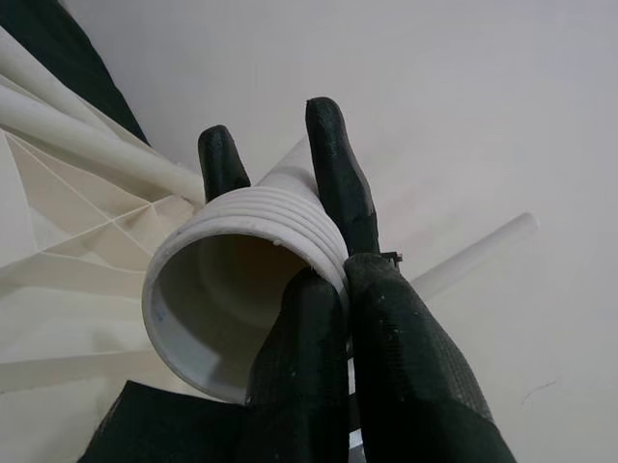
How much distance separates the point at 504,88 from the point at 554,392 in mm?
523

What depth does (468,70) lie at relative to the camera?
2.119 feet

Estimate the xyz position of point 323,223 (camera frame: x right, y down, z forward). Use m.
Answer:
(0.002, -0.002, 0.090)

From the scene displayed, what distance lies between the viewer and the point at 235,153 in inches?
6.74

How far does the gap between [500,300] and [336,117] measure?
0.625 meters

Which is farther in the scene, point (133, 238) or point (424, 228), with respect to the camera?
point (424, 228)

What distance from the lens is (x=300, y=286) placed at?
0.247 ft

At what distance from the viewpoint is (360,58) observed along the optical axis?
2.155 ft

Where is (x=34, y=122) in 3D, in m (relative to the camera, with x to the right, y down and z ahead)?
(-0.187, -0.072, 0.263)

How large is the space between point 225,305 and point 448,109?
25.21 inches

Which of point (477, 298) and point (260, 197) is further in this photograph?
point (477, 298)

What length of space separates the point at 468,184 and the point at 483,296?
0.192 meters

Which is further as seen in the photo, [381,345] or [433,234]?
[433,234]

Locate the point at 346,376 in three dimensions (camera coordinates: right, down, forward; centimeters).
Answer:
(0.5, 2.4, 6.4)

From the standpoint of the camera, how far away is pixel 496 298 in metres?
0.671

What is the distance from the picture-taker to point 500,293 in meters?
0.670

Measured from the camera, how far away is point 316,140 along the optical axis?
15.2cm

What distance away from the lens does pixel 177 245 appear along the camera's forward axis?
77mm

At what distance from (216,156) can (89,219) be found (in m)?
0.155

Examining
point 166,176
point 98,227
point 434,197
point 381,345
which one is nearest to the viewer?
point 381,345

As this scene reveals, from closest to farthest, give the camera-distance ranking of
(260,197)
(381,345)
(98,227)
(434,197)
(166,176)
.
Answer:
(381,345)
(260,197)
(98,227)
(166,176)
(434,197)

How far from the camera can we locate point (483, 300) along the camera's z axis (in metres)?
0.673

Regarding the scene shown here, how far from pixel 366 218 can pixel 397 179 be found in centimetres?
53.7
